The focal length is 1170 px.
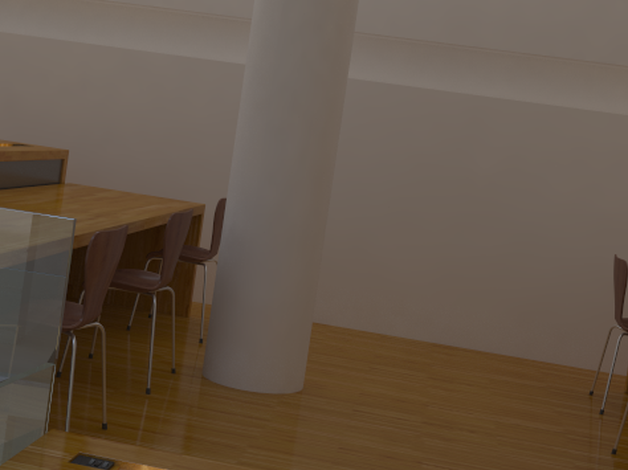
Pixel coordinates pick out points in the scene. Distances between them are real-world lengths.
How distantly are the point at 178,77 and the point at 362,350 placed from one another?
6.21 feet

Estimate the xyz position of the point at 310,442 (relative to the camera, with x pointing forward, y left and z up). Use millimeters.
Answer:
(4153, 15, -722)

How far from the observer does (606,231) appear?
6.43 m

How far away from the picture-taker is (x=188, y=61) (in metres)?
6.62

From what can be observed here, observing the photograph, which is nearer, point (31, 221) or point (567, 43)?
point (31, 221)

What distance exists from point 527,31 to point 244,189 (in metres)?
2.37

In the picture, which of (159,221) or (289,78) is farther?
(159,221)

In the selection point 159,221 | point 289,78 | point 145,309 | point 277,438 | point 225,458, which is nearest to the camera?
point 225,458

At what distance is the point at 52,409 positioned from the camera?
404cm

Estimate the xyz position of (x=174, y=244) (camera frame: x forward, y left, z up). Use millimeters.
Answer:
(4542, 543, -36)

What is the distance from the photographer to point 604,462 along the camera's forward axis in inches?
178

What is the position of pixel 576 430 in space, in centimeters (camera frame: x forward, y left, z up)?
(499, -108, -80)

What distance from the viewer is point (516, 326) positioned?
652 cm

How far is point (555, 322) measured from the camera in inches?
256

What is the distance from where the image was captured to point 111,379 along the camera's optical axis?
4.61m

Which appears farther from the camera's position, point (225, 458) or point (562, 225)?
point (562, 225)

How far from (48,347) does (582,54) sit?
4.17 metres

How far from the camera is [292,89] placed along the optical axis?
4.66 m

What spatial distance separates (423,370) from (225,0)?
236 centimetres

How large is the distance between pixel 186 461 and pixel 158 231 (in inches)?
131

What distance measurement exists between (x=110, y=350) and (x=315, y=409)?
40.6 inches

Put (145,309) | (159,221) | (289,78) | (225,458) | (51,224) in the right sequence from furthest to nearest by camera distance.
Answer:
(145,309)
(159,221)
(289,78)
(225,458)
(51,224)

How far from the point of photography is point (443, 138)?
6487 mm
